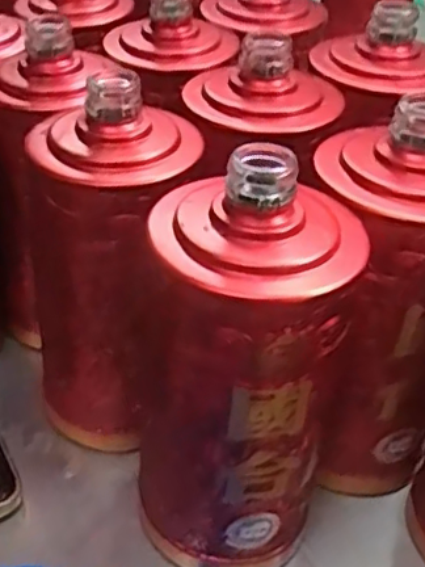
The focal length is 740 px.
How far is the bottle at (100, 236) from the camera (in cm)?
38.5
